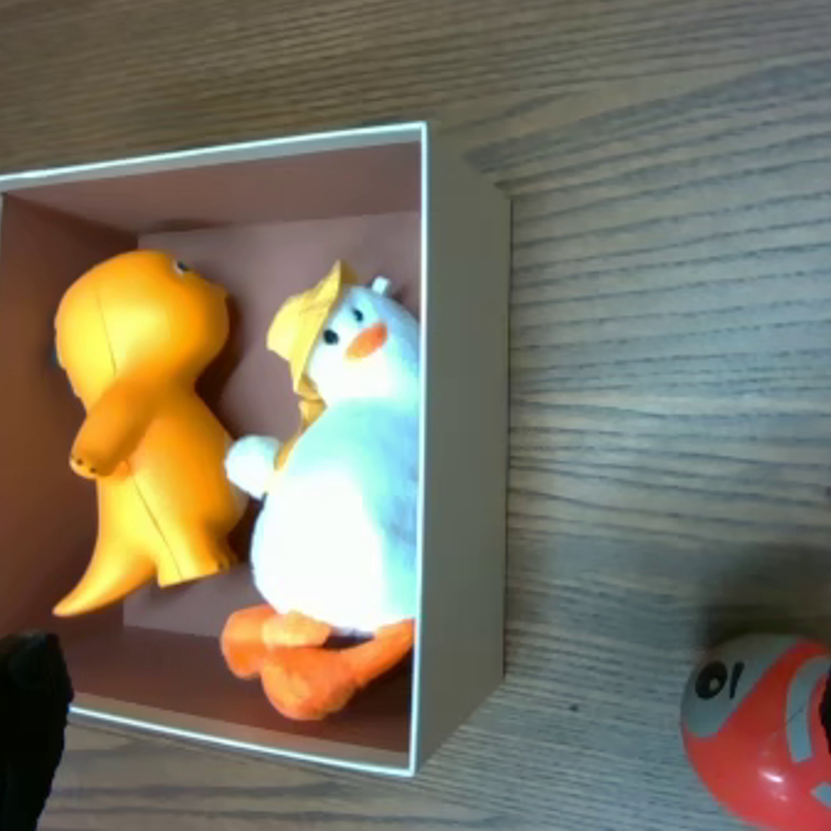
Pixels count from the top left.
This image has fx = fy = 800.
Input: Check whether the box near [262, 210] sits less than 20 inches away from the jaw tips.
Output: Yes.
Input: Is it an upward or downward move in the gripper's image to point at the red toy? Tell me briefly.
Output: Camera frame says down.
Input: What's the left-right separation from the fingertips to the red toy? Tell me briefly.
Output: Estimate: 3.7 inches to the right.
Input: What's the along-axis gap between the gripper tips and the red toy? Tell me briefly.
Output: 4.1 inches.
